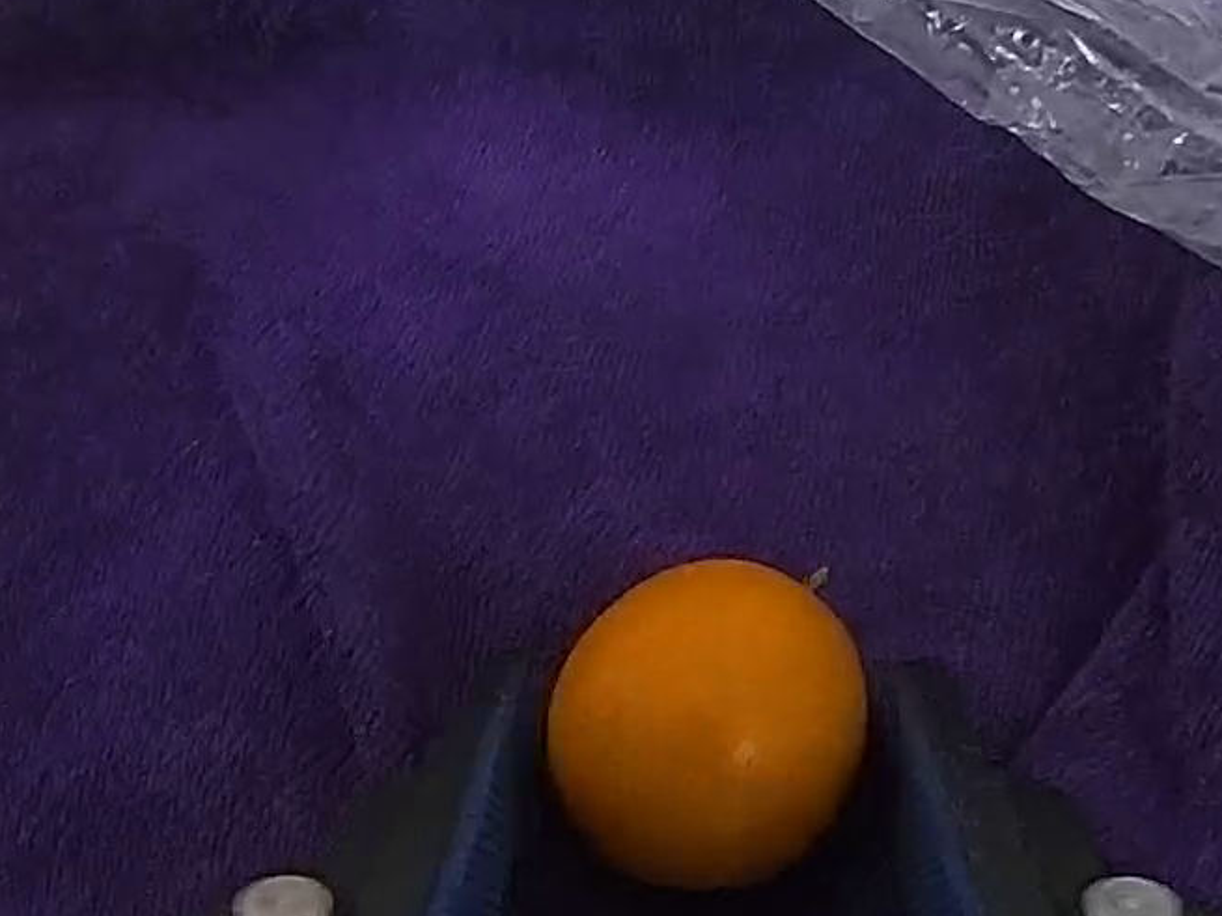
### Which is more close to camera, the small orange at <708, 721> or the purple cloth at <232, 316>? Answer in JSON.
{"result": "small orange"}

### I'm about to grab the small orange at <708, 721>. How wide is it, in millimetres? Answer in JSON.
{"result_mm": 31}

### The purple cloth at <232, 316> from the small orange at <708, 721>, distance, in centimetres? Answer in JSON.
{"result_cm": 9.7}

